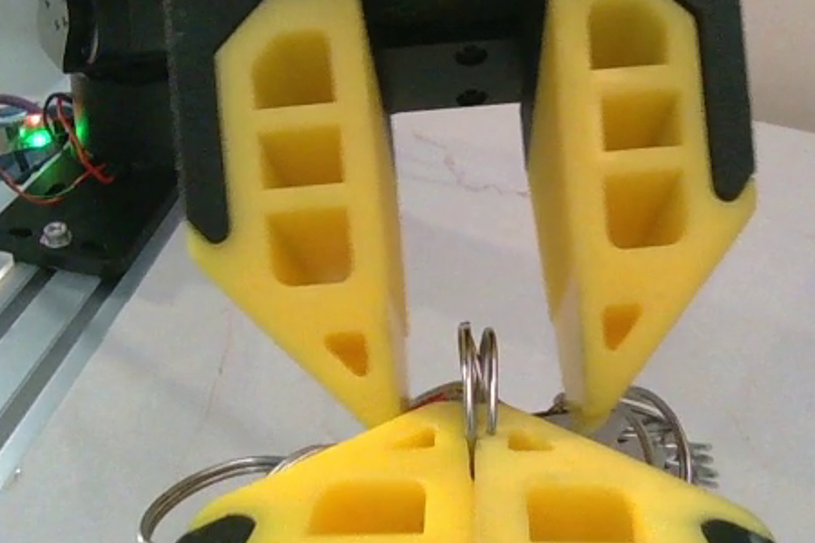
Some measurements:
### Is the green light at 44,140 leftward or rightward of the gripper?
left

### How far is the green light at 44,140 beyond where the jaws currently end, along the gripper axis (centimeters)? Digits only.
28.8

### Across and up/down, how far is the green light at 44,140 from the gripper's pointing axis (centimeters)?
left 23.7 / down 8.1

